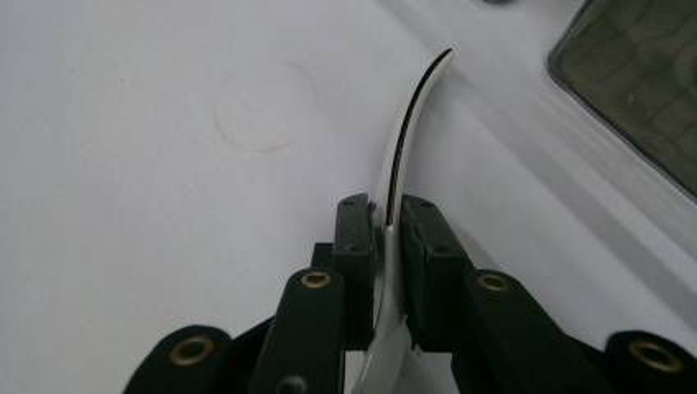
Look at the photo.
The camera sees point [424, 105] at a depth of 5.0in.
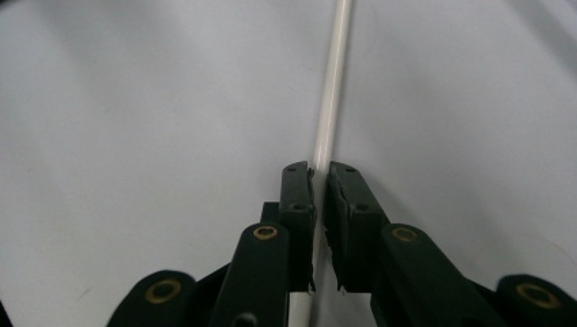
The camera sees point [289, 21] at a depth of 4.7in.
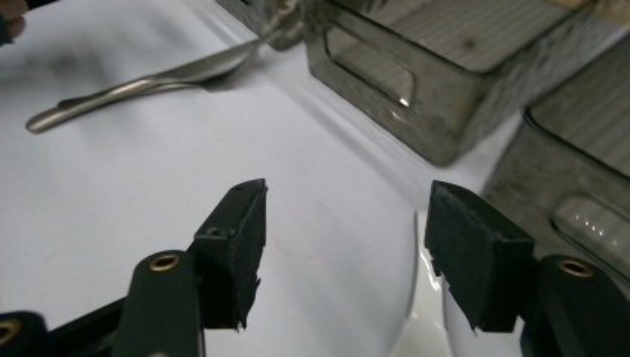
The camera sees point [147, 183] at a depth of 9.1in.
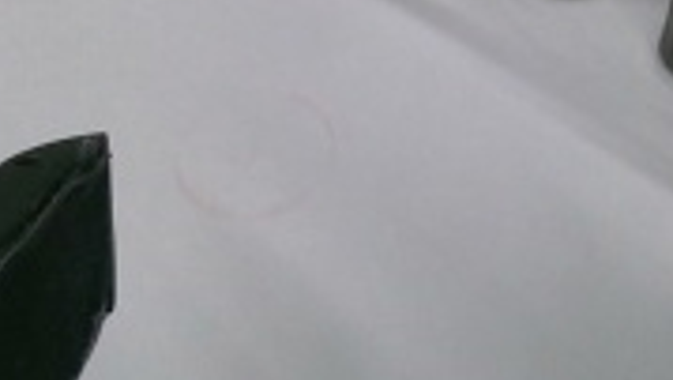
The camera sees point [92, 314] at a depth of 3.5in.
